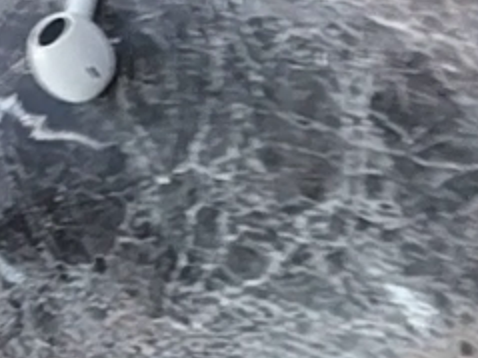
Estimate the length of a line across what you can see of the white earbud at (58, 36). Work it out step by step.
True size ≈ 1.4 cm
Opposite edges: (28, 42), (101, 30)
Size in the image = √((101 - 28)² + (42 - 30)²) = 74 px
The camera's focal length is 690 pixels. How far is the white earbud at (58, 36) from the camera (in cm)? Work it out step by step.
Depth = focal length × true size / size in the image = 690 × 1.4 / 74 = 13.1 cm
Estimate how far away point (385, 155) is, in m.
0.10
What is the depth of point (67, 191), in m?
0.14
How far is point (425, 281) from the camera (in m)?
0.10
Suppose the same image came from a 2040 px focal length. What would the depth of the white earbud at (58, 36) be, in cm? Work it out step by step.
Depth = focal length × true size / size in the image = 2040 × 1.4 / 74 = 38.6 cm
